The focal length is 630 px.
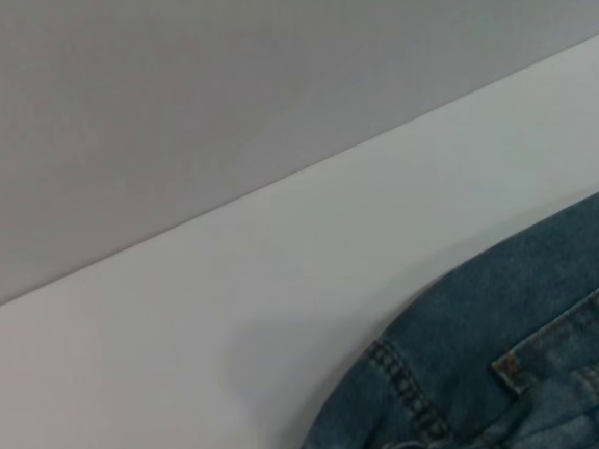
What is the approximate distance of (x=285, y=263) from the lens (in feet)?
1.031

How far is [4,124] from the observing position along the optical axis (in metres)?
0.237

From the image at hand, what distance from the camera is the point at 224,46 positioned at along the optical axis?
0.257 m

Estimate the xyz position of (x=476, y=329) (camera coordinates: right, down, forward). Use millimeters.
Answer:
(75, 44, 268)

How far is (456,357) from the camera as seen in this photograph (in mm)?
262

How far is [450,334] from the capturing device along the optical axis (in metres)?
0.267

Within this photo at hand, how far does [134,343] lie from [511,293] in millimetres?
173

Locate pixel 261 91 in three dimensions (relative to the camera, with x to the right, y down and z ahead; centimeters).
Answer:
(-1.7, -6.0, 28.6)

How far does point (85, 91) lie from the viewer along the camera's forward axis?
0.242 metres

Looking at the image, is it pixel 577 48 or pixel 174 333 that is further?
pixel 577 48

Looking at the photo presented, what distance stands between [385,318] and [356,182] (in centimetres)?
8.2

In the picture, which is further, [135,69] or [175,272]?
[175,272]

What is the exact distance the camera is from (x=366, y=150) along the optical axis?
35.2 centimetres

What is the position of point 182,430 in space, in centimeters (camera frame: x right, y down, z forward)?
(-5.0, 8.8, 27.2)

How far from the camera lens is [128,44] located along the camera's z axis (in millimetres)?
235

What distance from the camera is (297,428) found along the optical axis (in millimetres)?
267

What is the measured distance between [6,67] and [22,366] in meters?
0.147

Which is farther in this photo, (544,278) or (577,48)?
(577,48)

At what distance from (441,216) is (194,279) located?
127 millimetres

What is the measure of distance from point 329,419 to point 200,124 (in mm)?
138

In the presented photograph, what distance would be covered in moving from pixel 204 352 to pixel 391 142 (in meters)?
0.154
